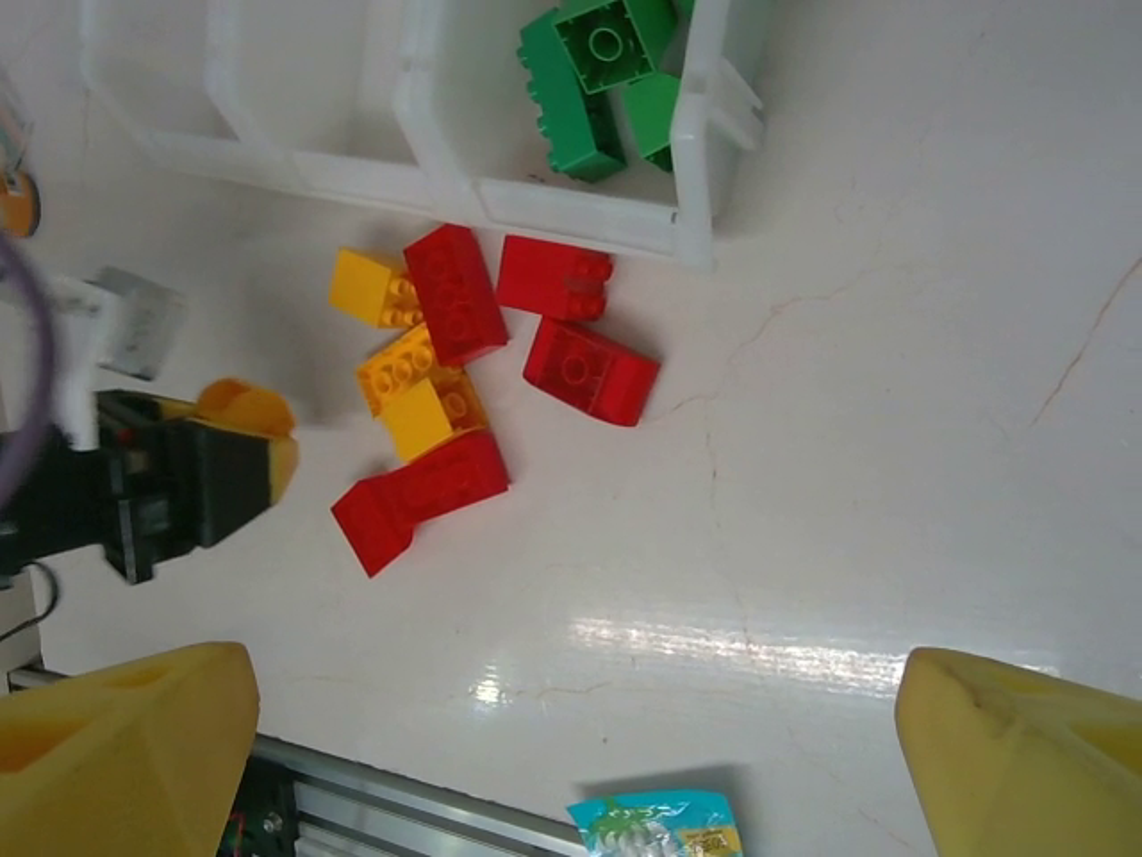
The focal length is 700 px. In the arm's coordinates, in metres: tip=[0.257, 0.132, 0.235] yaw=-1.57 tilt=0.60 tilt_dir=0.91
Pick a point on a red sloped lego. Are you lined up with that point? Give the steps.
Red sloped lego: at (450, 277)
Going straight down, the gripper lands at: (832, 457)
Offset right in the picture ≈ -0.179 m
Offset up in the picture ≈ 0.079 m
Picture right, in the arm's axes = (cos(yaw), sin(yaw)) = (cos(-1.57), sin(-1.57)) = (0.001, -1.000)
Picture up, in the arm's axes = (-sin(yaw), cos(yaw)) = (1.000, 0.001)
Move = offset right × picture right + offset up × picture up = -0.179 × (0.001, -1.000) + 0.079 × (1.000, 0.001) = (0.079, 0.179) m
New position = tip + move = (0.257, 0.132) + (0.079, 0.179) = (0.336, 0.311) m
Distance to move = √(0.079² + 0.179²) = 0.196 m
Lined up (within 0.02 m)? 0.196 ≥ 0.02, so no
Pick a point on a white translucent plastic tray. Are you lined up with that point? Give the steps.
White translucent plastic tray: at (375, 102)
Going straight down, the gripper lands at: (832, 457)
Offset right in the picture ≈ -0.240 m
Offset up in the picture ≈ 0.176 m
Picture right, in the arm's axes = (cos(yaw), sin(yaw)) = (cos(-1.57), sin(-1.57)) = (0.001, -1.000)
Picture up, in the arm's axes = (-sin(yaw), cos(yaw)) = (1.000, 0.001)
Move = offset right × picture right + offset up × picture up = -0.240 × (0.001, -1.000) + 0.176 × (1.000, 0.001) = (0.176, 0.240) m
New position = tip + move = (0.257, 0.132) + (0.176, 0.240) = (0.433, 0.372) m
Distance to move = √(0.176² + 0.240²) = 0.298 m
Lined up (within 0.02 m)? 0.298 ≥ 0.02, so no
